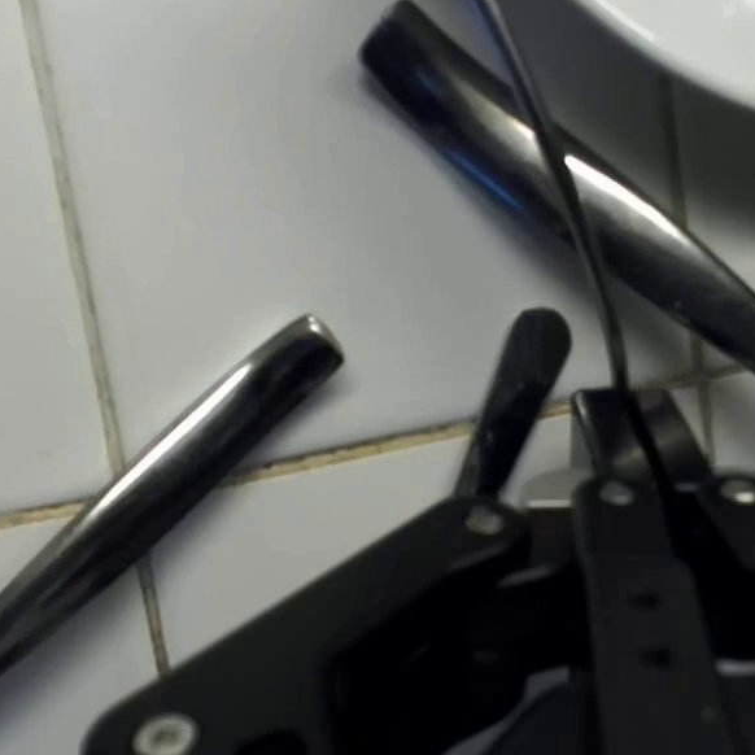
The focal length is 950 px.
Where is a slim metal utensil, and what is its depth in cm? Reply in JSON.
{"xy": [270, 383], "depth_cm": 16.0}
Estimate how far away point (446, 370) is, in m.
0.18
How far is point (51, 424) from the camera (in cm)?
15.6
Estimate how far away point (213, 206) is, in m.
0.16
